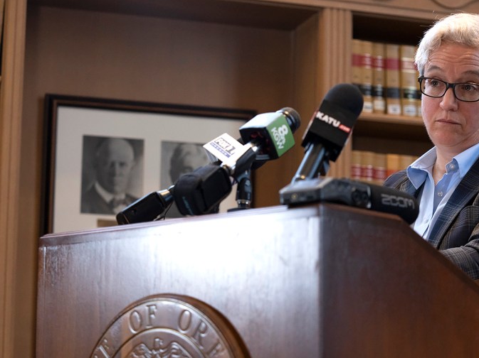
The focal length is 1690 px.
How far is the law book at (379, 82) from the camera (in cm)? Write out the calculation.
Edges: (377, 43), (379, 113)
True span across the line of sight ≈ 28.4 cm
Span in the image = √((379 − 377)² + (113 − 43)²) = 70 px
Distance = focal length × true span ÷ span in the image = 1690 × 28.4 ÷ 70 = 685.7 cm
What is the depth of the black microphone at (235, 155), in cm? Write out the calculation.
Edges: (281, 108), (201, 215)
True span across the line of sight ≈ 18.0 cm
Span in the image = √((281 − 201)² + (215 − 108)²) = 134 px
Distance = focal length × true span ÷ span in the image = 1690 × 18.0 ÷ 134 = 227.0 cm
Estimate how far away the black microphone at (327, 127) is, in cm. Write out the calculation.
Edges: (349, 83), (298, 181)
True span across the line of sight ≈ 13.6 cm
Span in the image = √((349 − 298)² + (181 − 83)²) = 110 px
Distance = focal length × true span ÷ span in the image = 1690 × 13.6 ÷ 110 = 208.9 cm
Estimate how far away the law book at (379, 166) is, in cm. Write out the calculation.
Edges: (379, 153), (379, 183)
True span across the line of sight ≈ 12.1 cm
Span in the image = 183 − 153 = 30 px
Distance = focal length × true span ÷ span in the image = 1690 × 12.1 ÷ 30 = 681.6 cm
